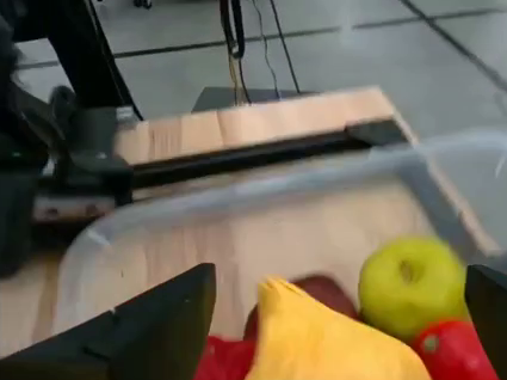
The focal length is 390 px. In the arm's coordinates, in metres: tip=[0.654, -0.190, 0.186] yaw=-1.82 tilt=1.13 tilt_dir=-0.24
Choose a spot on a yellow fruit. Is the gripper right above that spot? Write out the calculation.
Yellow fruit: pixel (329, 362)
Going straight down, the gripper lands at: (337, 348)
Gap right in the picture: about -0.003 m
Gap up in the picture: about -0.005 m
Picture right, in the arm's axes = (cos(yaw), sin(yaw)) = (cos(-1.82), sin(-1.82)) = (-0.247, -0.969)
Picture up, in the arm's axes = (-sin(yaw), cos(yaw)) = (0.969, -0.247)
Move = gap right * picture right + gap up * picture up = -0.003 * (-0.247, -0.969) + (-0.005) * (0.969, -0.247) = (-0.004, 0.004) m
Goal = tip + move = (0.654, -0.190) + (-0.004, 0.004) = (0.650, -0.186) m
Length of the move = sqrt((-0.004)^2 + 0.004^2) = 0.006 m
Lined up (within 0.02 m)? 0.006 < 0.02, so yes
